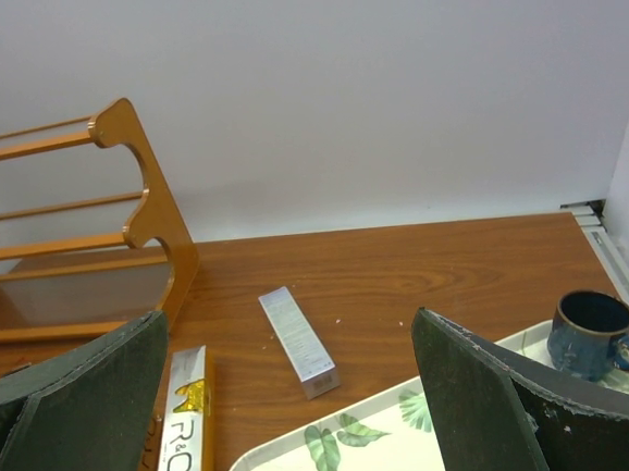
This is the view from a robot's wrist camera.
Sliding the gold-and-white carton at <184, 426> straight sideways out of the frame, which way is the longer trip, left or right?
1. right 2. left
1
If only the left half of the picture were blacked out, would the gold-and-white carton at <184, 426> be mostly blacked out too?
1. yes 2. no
1
